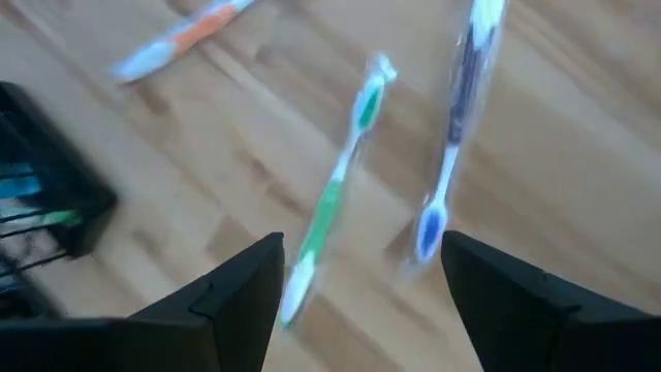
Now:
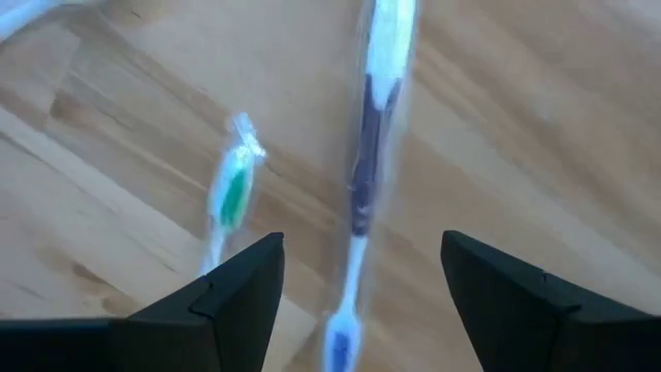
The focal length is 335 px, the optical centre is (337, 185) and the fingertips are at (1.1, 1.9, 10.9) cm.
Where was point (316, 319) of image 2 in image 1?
[413, 211]
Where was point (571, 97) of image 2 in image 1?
[643, 38]
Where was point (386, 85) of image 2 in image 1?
[484, 31]
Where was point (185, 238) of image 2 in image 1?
[329, 141]
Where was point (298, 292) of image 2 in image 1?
[402, 188]
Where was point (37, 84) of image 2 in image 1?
[249, 41]
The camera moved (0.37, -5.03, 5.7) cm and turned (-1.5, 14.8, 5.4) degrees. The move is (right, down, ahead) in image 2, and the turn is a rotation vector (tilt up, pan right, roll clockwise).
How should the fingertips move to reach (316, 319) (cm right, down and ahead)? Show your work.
Match in image 1: (413, 211)
Lens distortion: small
With the camera's turn undone = (413, 211) rotated by (1.5, -14.8, -5.4) degrees = (327, 199)
Parallax in y = 199 − 319 = -120 px
Pixels from centre = 199 − 185 = 14 px
Depth = (focal length × move down − pixels from centre × move ahead) / parallax = (335 × (-5.03) − 14 × 5.7) / (-120) = (-1685.05 − 79.8) / (-120) = -1764.85 / (-120) = 14.7 cm
Right of the camera = (x − centre x) × depth / focal length = (316 − 337) × 14.7 / 335 = -0.9 cm
Down from the camera = (y − centre y) × depth / focal length = (319 − 185) × 14.7 / 335 = 5.9 cm
From the fingertips = (right, down, depth) − fingertips = (-0.9, 5.9, 14.7) − (1.1, 1.9, 10.9) = (-2.0, 4.0, 3.8) cm
Between the fingers? no
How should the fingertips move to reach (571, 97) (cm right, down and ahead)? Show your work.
Match in image 1: (643, 38)
Lens distortion: small
With the camera's turn undone = (643, 38) rotated by (1.5, -14.8, -5.4) degrees = (502, 32)
Parallax in x = 502 − 571 = -69 px
Pixels from centre = 502 − 337 = 165 px
Depth = (focal length × move right − pixels from centre × move ahead) / parallax = (335 × 0.37 − 165 × 5.7) / (-69) = (123.95 − 940.5) / (-69) = -816.55 / (-69) = 11.8 cm
Right of the camera ≈ 8.4 cm
Down from the camera ≈ -3.1 cm
From the fingertips = (right, down, depth) − fingertips = (8.4, -3.1, 11.8) − (1.1, 1.9, 10.9) = (7.3, -5.0, 0.9) cm
Between the fingers? no
